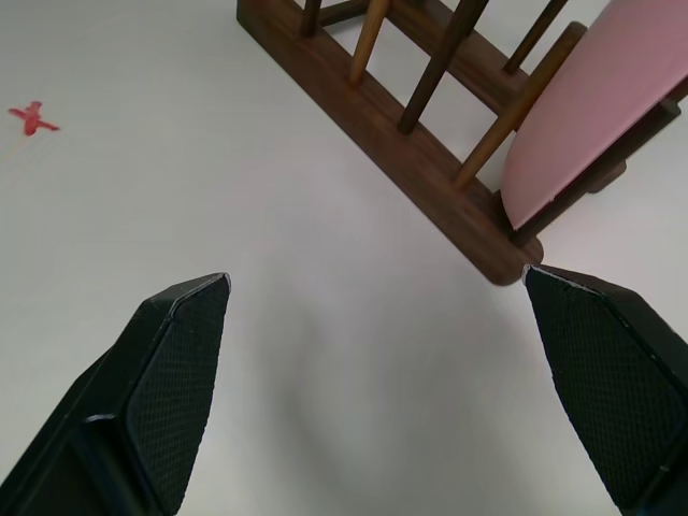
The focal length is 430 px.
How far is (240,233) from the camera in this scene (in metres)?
0.185

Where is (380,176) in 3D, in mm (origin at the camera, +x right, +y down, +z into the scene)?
(22, -42, 223)

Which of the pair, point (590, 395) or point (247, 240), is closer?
point (590, 395)

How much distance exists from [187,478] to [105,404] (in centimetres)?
2.8

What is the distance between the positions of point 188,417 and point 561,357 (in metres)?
0.074

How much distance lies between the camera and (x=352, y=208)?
0.210 metres

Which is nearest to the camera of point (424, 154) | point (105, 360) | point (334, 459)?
point (105, 360)

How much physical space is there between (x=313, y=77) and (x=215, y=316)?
0.175m

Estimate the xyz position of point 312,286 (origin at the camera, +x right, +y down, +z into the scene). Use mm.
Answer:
(-11, 12, 182)

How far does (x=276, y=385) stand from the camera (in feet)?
0.513

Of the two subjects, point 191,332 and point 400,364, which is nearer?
point 191,332

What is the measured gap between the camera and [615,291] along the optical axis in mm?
75

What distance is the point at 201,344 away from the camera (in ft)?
0.274

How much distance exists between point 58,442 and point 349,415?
119 millimetres

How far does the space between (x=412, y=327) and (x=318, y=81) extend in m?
0.138

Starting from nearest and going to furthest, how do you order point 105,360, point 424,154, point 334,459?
point 105,360
point 334,459
point 424,154

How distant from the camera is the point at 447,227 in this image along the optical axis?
0.683ft

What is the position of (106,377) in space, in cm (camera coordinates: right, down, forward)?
(-3.3, 1.7, 6.0)

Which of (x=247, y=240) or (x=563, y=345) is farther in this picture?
(x=247, y=240)

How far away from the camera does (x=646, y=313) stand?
0.230 ft

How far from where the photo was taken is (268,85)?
236 millimetres

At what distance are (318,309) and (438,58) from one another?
113mm

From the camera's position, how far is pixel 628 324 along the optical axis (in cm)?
6.8
